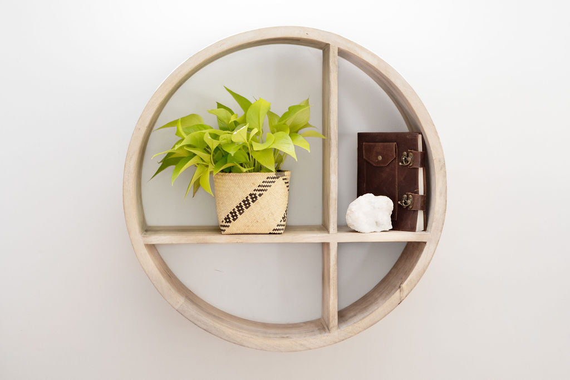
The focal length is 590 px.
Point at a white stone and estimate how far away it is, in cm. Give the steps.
Pixel: (370, 213)
Edge pixels: (347, 217), (393, 208)
Apparent size = √((393 - 347)² + (217 - 208)²) = 47 px
Real size ≈ 9.0 cm
Distance = focal length · real size / apparent size = 590 · 9.0 / 47 = 113.0 cm
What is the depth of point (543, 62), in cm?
126.5
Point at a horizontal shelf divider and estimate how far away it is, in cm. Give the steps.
Pixel: (286, 236)
Edge pixels: (142, 234), (427, 236)
Apparent size = √((427 - 142)² + (236 - 234)²) = 285 px
Real size ≈ 53.2 cm
Distance = focal length · real size / apparent size = 590 · 53.2 / 285 = 110.1 cm
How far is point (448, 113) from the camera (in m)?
1.251
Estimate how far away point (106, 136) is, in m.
1.198
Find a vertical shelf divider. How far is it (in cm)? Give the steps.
Pixel: (330, 186)
Edge pixels: (330, 44), (330, 331)
Apparent size = 331 - 44 = 287 px
Real size ≈ 54.3 cm
Distance = focal length · real size / apparent size = 590 · 54.3 / 287 = 111.6 cm
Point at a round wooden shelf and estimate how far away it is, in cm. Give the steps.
Pixel: (291, 234)
Edge pixels: (226, 339), (374, 54)
Apparent size = √((374 - 226)² + (339 - 54)²) = 321 px
Real size ≈ 60.5 cm
Distance = focal length · real size / apparent size = 590 · 60.5 / 321 = 111.2 cm
